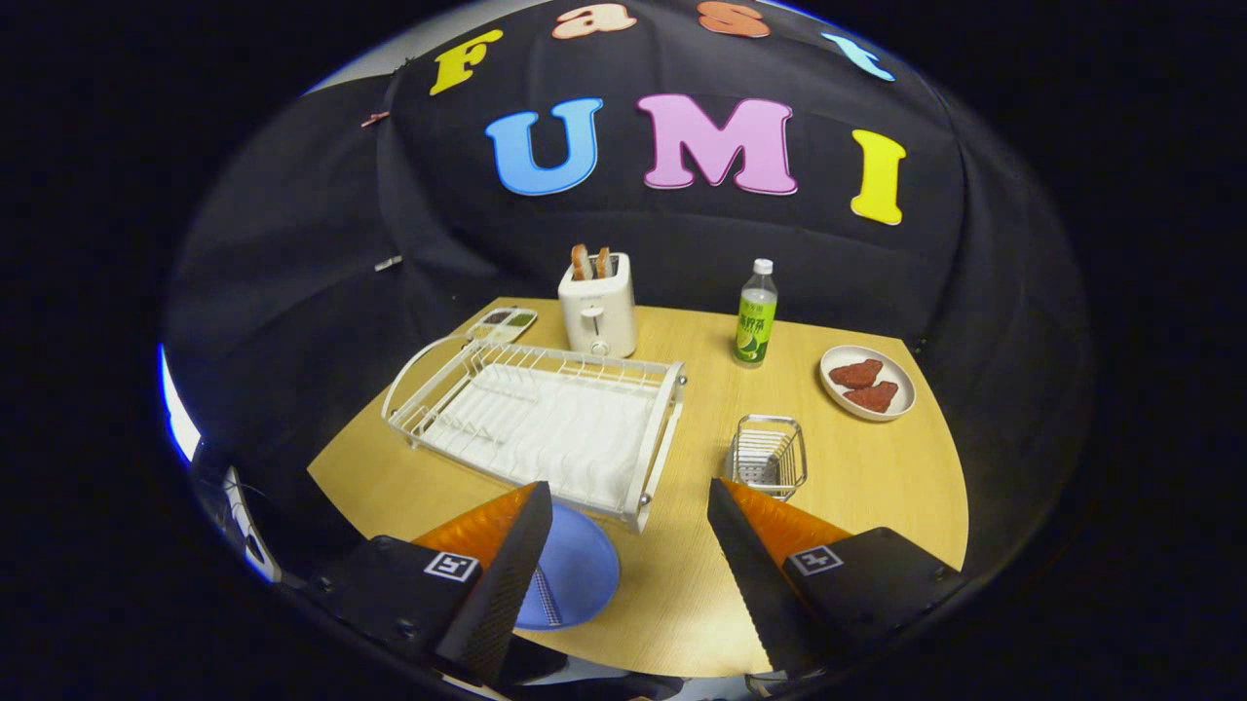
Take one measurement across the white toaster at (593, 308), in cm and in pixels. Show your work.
Physical span: about 11.7 cm
Edges: (563, 312), (634, 303)
Apparent span = sqrt((634 - 563)^2 + (312 - 303)^2) = 72 px
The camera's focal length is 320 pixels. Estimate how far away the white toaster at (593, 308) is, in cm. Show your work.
Depth = focal length * physical span / apparent span = 320 * 11.7 / 72 = 52.0 cm
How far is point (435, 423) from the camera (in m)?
0.45
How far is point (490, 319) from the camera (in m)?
0.72
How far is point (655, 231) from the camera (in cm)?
67.7
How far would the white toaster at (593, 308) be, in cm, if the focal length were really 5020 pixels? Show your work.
Depth = focal length * physical span / apparent span = 5020 * 11.7 / 72 = 815.8 cm
